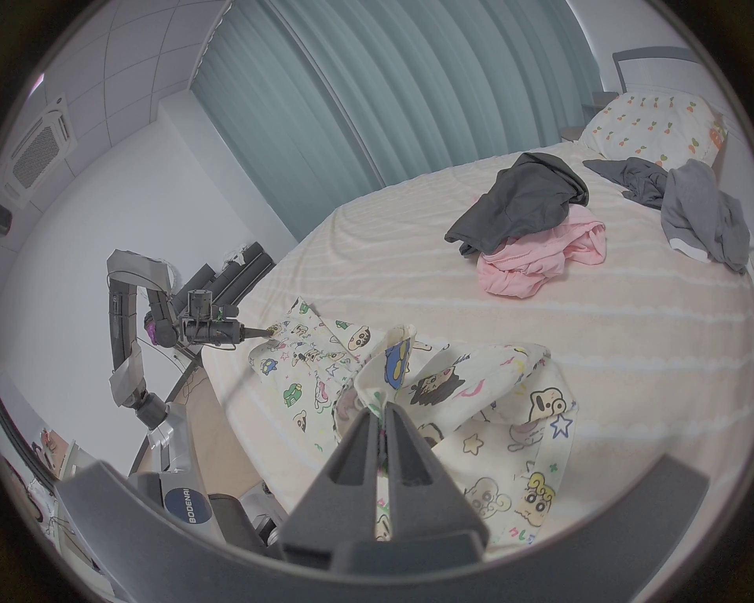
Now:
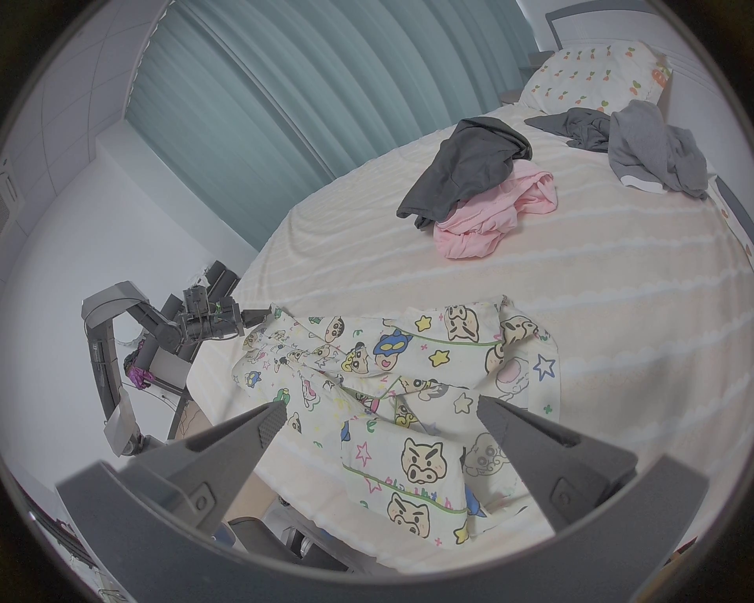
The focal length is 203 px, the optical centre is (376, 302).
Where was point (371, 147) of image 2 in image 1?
[425, 160]
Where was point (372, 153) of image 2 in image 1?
[425, 167]
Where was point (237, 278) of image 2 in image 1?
[272, 263]
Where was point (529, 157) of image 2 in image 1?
[585, 203]
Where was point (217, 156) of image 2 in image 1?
[275, 143]
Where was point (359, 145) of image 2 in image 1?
[414, 156]
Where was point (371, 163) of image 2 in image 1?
[424, 177]
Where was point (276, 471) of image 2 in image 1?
[270, 461]
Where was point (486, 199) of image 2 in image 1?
[537, 240]
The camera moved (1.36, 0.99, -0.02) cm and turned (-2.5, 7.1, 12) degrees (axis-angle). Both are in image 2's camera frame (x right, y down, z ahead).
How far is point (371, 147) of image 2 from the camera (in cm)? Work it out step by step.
Match in image 1: (425, 160)
Lens distortion: too large to triangulate
Depth ≈ 123.7 cm
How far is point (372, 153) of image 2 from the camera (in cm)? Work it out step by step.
Match in image 1: (425, 167)
Lens distortion: too large to triangulate
Depth ≈ 127.2 cm
